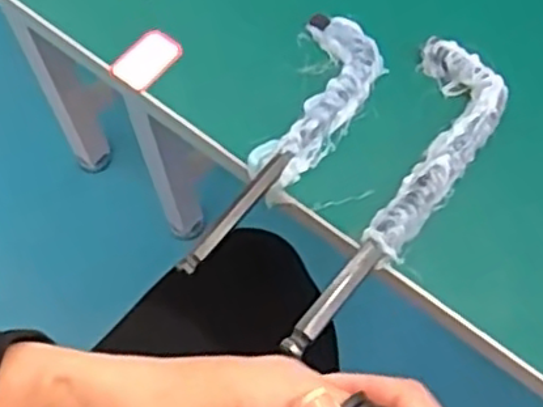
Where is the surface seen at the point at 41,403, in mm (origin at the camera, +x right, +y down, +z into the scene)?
(-82, 72, 286)

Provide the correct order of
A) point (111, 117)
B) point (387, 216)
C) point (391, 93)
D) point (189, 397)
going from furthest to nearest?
point (111, 117)
point (391, 93)
point (387, 216)
point (189, 397)

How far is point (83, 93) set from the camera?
1162 mm

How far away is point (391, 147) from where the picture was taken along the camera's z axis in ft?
1.32

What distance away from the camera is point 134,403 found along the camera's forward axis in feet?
0.88

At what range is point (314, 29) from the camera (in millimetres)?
428

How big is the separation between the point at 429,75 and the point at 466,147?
4.9 cm

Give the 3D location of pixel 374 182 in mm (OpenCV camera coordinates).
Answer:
(51, -10, 394)

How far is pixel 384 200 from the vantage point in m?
0.39

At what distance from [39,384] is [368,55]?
0.23 metres

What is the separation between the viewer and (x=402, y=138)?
0.40m

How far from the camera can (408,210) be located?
373 mm

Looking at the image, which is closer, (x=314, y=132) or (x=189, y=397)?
(x=189, y=397)

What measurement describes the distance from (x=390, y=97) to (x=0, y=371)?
23.1 centimetres

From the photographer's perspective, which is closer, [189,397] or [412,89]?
[189,397]

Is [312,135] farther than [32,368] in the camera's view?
Yes

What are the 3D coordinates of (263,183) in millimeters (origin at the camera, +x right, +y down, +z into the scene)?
(-4, -9, 386)

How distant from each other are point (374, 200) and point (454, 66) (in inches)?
3.28

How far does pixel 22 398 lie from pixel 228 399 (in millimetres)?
77

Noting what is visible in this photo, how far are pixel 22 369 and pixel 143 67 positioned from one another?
0.19 m

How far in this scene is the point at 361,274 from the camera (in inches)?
14.32

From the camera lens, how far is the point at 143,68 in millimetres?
426

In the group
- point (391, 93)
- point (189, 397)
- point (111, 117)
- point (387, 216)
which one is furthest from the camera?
point (111, 117)
